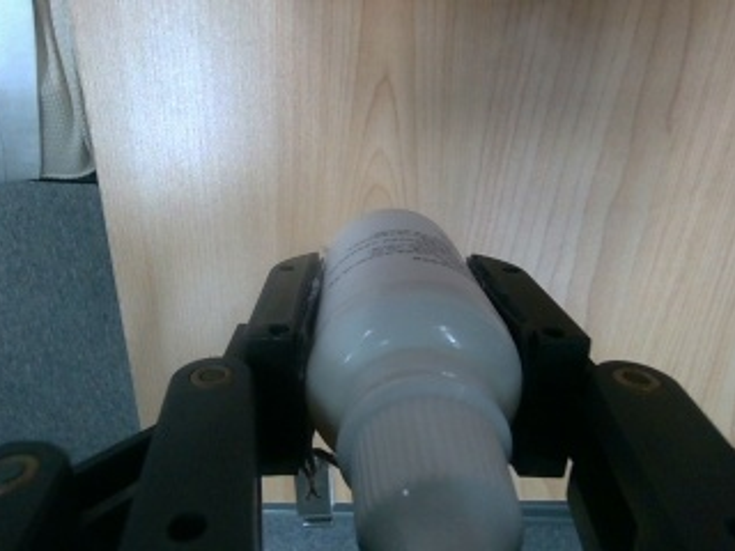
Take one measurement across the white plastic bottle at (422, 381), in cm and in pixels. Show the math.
Physical size: about 3.2 cm
Endpoints: (308, 381), (520, 381)
Size in the image = 520 - 308 = 212 px
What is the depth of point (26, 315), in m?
0.900
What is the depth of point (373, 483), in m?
0.058
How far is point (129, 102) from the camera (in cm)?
21.0
